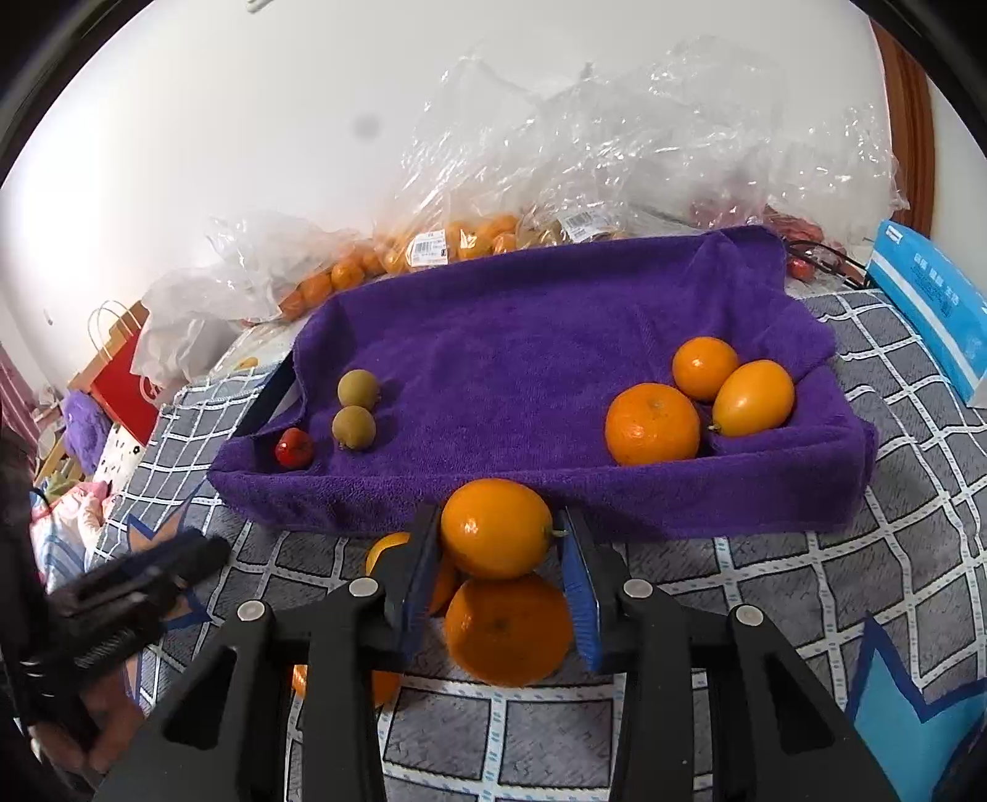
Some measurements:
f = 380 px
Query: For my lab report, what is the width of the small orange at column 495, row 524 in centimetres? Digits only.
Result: 3.2
